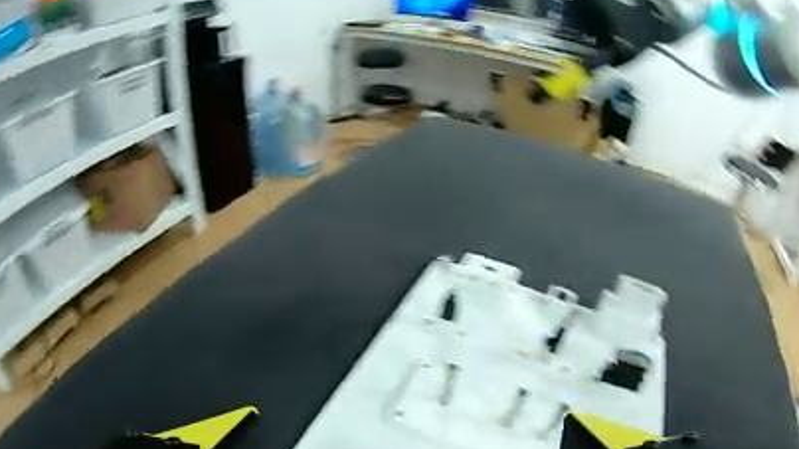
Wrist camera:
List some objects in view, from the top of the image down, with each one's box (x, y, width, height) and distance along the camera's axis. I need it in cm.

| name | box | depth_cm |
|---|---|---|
| black cabinet | [186, 8, 67, 206] | 153.6 |
| desk | [332, 20, 257, 97] | 272.8 |
| white storage bin | [87, 59, 75, 77] | 106.6 |
| blue water bottle | [285, 89, 39, 87] | 193.3 |
| cardboard box | [77, 144, 101, 87] | 124.2 |
| white storage bin | [26, 202, 69, 89] | 107.0 |

